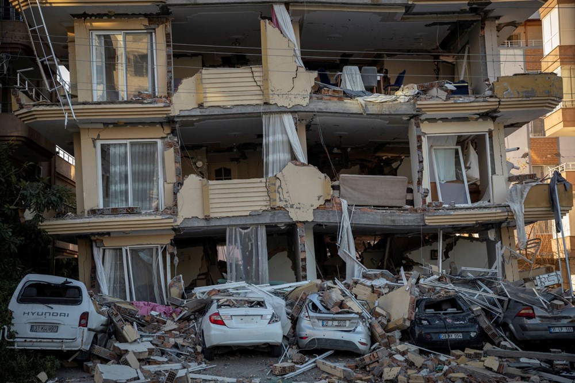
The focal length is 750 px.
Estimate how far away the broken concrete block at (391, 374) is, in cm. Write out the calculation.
Opposite edges: (382, 373), (399, 373)
Real span ≈ 33.4 cm
Apparent span = 399 - 382 = 17 px
Distance = focal length × real span / apparent span = 750 × 33.4 / 17 = 1473.5 cm
